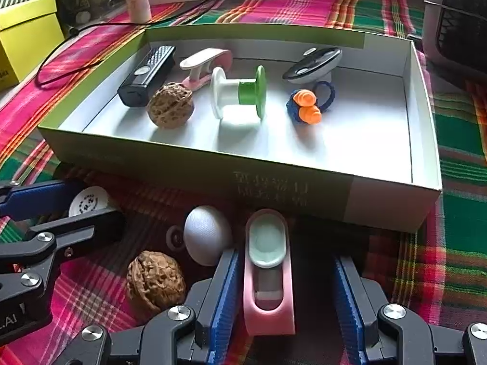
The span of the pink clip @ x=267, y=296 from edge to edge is 17 mm.
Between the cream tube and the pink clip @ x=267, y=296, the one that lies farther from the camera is the cream tube.
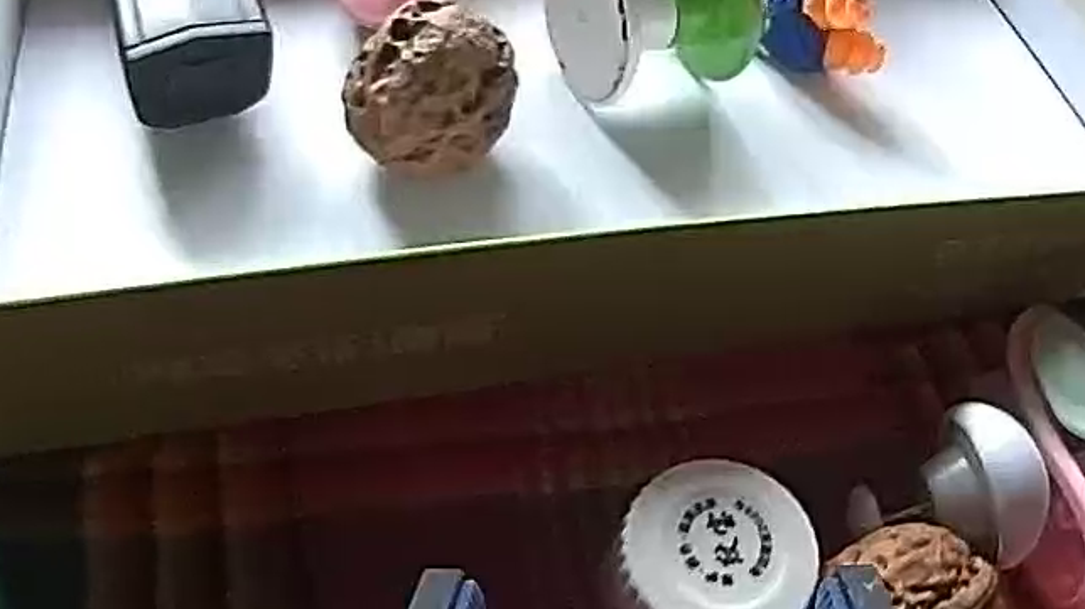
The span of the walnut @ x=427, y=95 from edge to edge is 28 mm.
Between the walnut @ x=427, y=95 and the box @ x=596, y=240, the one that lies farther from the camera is the walnut.
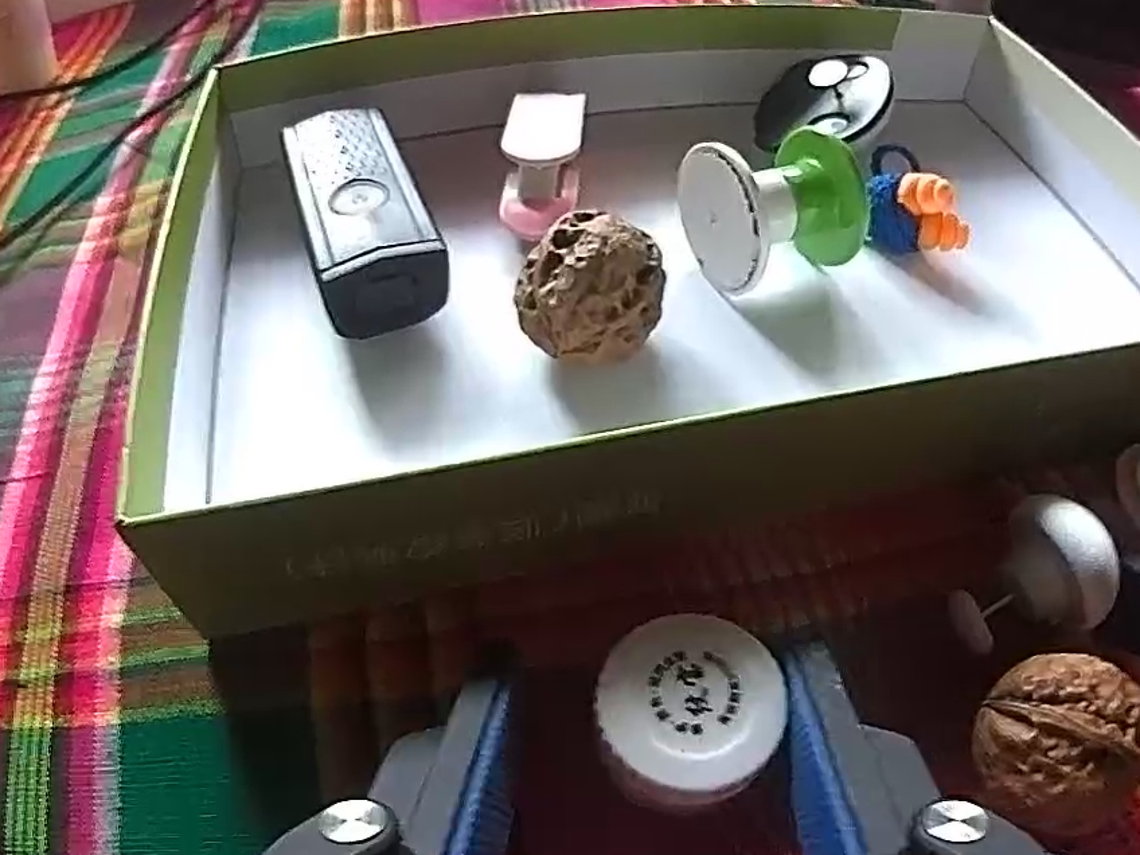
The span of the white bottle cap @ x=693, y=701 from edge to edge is 26 mm.
